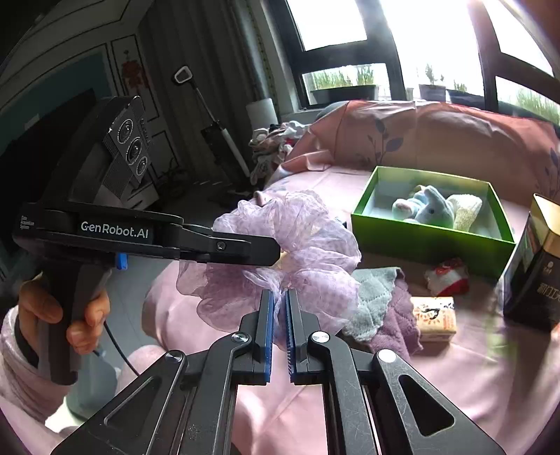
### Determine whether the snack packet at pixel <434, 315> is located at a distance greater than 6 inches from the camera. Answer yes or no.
yes

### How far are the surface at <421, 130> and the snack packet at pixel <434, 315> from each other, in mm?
525 millimeters

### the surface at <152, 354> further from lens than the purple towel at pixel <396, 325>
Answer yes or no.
yes

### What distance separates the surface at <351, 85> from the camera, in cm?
105.2 centimeters

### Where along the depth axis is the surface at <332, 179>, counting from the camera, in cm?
56.6 centimeters

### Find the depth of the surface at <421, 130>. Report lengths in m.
0.451 meters

